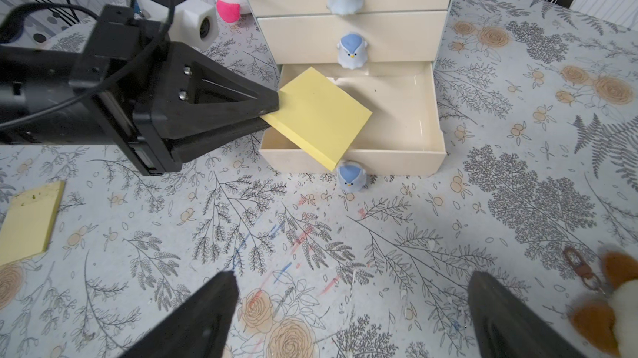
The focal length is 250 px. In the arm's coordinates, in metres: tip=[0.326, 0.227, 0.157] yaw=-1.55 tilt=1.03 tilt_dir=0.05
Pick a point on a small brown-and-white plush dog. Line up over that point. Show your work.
Small brown-and-white plush dog: at (635, 310)
Where the gripper would land: (362, 301)
Offset right in the picture ≈ 0.194 m
Offset up in the picture ≈ -0.005 m
Picture right, in the arm's axes = (cos(yaw), sin(yaw)) = (cos(-1.55), sin(-1.55)) = (0.021, -1.000)
Picture up, in the arm's axes = (-sin(yaw), cos(yaw)) = (1.000, 0.021)
Move = offset right × picture right + offset up × picture up = 0.194 × (0.021, -1.000) + (-0.005) × (1.000, 0.021) = (-0.001, -0.194) m
New position = tip + move = (0.326, 0.227) + (-0.001, -0.194) = (0.325, 0.033) m
Length of the move = √((-0.001)² + (-0.194)²) = 0.194 m
Lined up already (within 0.02 m)? 0.194 ≥ 0.02, so no
